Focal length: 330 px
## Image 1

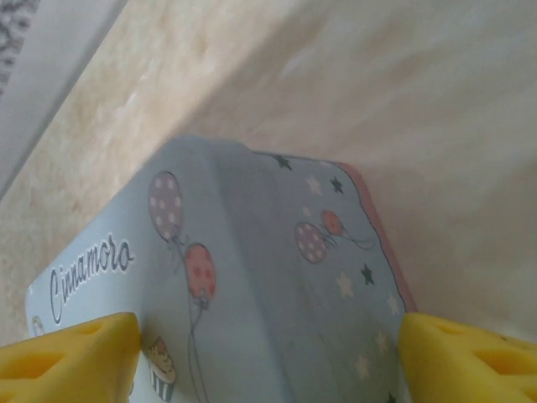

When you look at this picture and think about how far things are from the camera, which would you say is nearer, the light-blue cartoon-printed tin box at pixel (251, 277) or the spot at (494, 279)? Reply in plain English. I'd say the light-blue cartoon-printed tin box at pixel (251, 277).
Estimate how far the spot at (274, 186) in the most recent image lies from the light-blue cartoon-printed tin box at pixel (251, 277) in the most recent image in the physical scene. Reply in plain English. I'd say 29 millimetres.
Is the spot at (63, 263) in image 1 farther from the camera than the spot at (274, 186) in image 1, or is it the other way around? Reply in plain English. That would be the spot at (63, 263) in image 1.
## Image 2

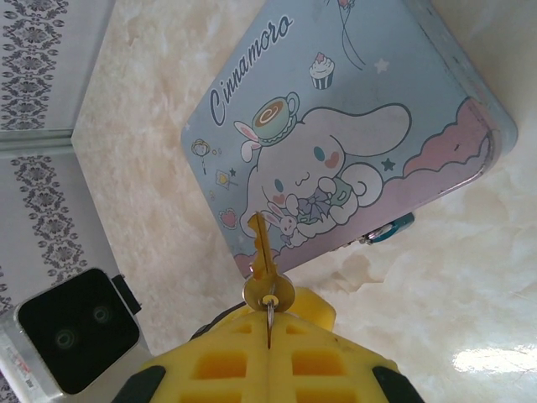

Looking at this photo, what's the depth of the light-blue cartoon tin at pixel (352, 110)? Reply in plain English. 151 millimetres or so.
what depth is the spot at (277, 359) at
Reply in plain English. 66 millimetres or so.
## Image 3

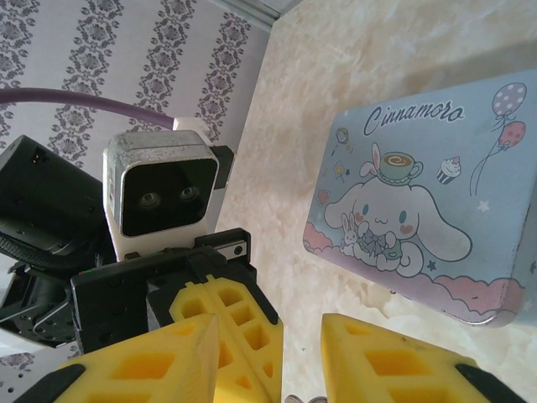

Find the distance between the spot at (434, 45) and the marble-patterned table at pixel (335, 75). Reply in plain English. About 161 millimetres.
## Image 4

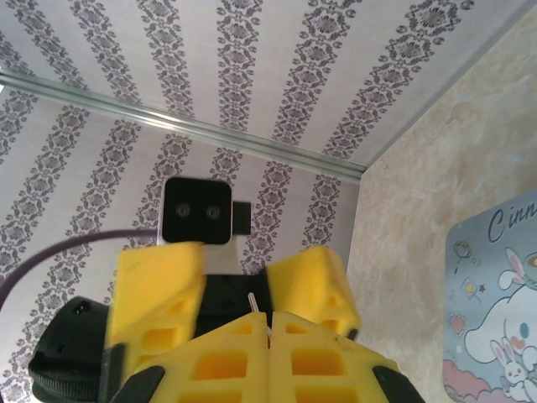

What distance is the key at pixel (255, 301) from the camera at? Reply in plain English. The depth is 180 millimetres.
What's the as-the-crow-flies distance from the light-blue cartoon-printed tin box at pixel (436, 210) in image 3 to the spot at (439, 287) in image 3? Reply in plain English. About 43 millimetres.
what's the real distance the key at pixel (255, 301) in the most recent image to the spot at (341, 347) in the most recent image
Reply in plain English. Approximately 115 millimetres.
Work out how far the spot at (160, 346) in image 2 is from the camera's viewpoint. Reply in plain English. 577 millimetres.
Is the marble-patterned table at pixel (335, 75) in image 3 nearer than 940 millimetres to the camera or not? Yep
